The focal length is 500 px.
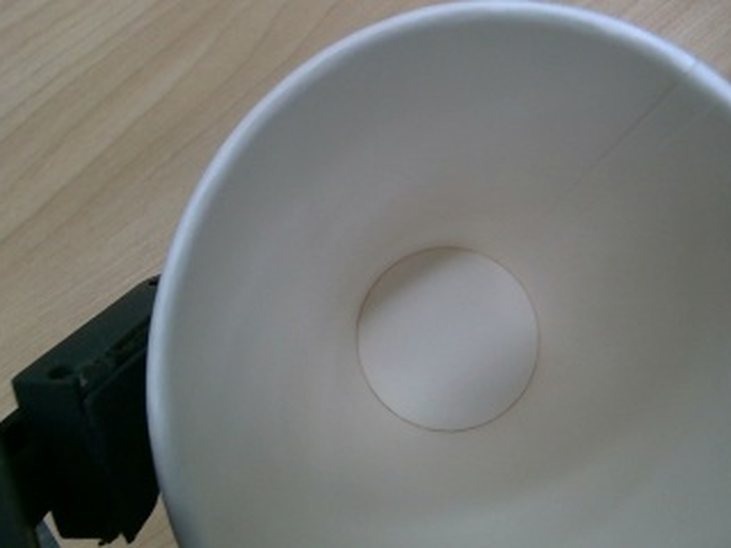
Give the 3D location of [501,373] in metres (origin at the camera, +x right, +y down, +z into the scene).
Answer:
(0.043, 0.031, 0.154)

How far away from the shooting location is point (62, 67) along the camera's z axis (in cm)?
18.8

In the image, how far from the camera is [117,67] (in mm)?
186

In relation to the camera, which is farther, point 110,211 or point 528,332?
point 110,211

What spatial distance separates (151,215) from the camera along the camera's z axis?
17.8 cm

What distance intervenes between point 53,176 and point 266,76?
0.082 m

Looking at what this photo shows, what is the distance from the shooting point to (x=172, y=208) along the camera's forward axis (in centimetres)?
17.8

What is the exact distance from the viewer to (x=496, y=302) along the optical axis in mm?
156

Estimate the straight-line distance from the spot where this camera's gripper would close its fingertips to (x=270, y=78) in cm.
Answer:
11.4

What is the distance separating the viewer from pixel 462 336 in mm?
158

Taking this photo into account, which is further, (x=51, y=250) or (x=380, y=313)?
(x=51, y=250)

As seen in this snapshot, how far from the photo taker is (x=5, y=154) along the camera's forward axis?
0.609 feet

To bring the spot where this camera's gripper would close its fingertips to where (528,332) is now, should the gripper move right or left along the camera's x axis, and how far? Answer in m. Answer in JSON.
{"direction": "right", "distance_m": 0.032}

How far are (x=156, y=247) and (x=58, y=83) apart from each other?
0.072 metres

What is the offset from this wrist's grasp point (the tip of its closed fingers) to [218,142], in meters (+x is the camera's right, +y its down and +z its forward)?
(-0.071, -0.048, 0.069)

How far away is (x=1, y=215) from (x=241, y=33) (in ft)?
0.346

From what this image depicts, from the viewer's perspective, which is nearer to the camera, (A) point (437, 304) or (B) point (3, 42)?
(A) point (437, 304)

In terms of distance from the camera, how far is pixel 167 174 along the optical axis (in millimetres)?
180

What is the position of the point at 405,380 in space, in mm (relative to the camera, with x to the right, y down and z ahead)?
(13, 34, 158)

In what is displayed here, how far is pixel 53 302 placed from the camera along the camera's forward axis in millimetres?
178

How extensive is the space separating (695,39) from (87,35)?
8.68 inches

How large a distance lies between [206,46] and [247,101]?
26 millimetres

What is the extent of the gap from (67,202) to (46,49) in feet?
0.190

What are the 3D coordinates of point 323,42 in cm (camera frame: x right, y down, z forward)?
(-1.5, -8.4, 18.0)
